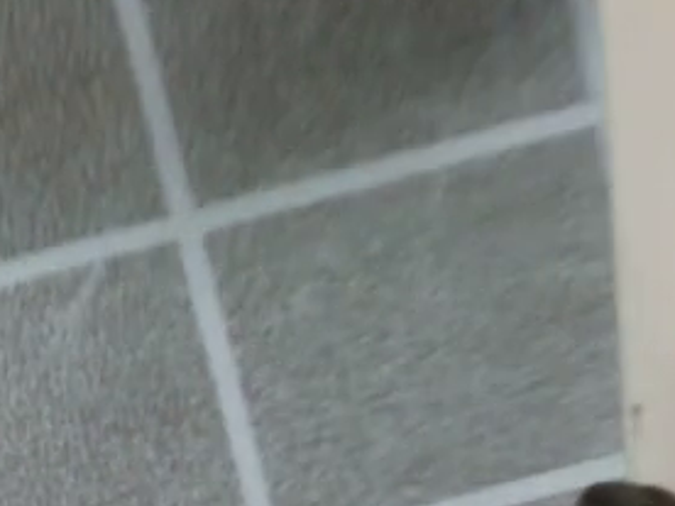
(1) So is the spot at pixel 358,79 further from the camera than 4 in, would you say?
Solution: yes
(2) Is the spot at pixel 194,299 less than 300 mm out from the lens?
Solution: yes
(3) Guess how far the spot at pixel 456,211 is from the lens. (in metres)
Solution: 0.165 m
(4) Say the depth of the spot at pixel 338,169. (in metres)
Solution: 0.163 m
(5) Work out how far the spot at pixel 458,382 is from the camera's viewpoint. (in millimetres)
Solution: 167 mm
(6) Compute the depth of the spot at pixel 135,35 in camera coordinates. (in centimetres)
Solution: 15.9 cm
